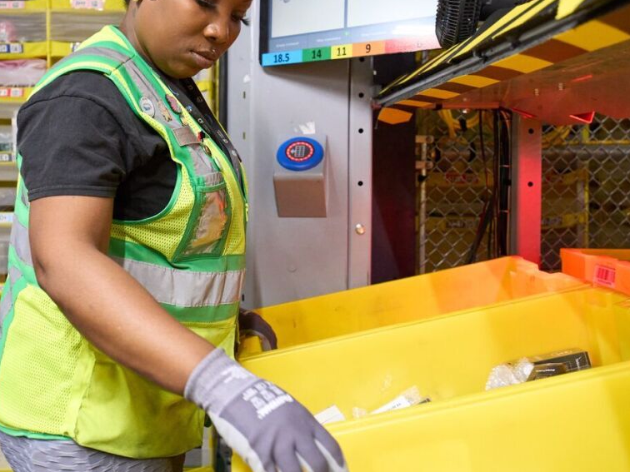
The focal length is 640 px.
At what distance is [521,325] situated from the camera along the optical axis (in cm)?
143

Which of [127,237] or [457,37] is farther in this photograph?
[457,37]

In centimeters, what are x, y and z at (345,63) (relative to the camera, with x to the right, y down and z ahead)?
(11, -61, 223)

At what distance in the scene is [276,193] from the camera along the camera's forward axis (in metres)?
2.20

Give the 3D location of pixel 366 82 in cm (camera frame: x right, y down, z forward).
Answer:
(18, -54, 224)

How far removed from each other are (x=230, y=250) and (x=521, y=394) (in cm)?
56

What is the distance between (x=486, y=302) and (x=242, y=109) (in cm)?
110

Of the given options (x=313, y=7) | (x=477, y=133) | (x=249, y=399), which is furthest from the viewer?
(x=477, y=133)

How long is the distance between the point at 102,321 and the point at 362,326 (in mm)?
1114

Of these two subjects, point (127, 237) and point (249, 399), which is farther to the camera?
point (127, 237)

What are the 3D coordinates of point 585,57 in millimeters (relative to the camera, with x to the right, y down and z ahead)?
(411, -271, 948)

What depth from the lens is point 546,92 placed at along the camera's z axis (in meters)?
1.39

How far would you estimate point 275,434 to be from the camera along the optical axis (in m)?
0.74

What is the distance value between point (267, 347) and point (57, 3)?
1782 millimetres

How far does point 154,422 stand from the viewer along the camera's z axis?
1136mm

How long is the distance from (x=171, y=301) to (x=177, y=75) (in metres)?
0.43

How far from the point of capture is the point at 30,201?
0.90m

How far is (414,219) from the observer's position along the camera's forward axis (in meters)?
2.52

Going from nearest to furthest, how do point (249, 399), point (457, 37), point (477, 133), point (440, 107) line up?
point (249, 399) < point (457, 37) < point (440, 107) < point (477, 133)

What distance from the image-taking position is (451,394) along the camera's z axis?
4.73 feet

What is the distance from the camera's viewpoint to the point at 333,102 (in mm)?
2246

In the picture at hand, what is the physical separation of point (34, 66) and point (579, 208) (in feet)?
8.45

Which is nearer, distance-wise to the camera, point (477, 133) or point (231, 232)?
point (231, 232)
